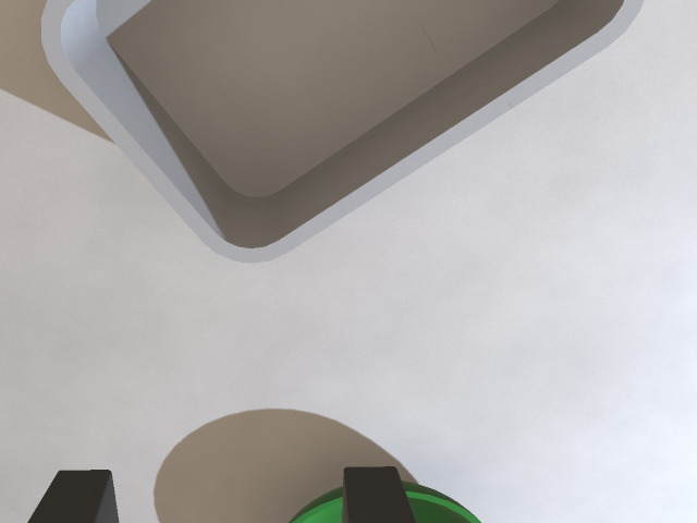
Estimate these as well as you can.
From the camera, how far is the tray seen at (305, 95) in cm? around 23.1 cm
the depth at the point at (142, 440) in cm? around 29.9 cm
Give me the depth of the point at (479, 332). Answer in cm. around 28.4 cm
What's the range from the camera to the point at (331, 232) in cm? around 25.9 cm
The point at (173, 81) and the point at (395, 434): which one is nearer to the camera? the point at (173, 81)
please estimate depth for the point at (131, 373)
Answer in cm. around 28.3 cm
What's the z-distance of the point at (453, 403) from the camera in cm? around 30.0 cm
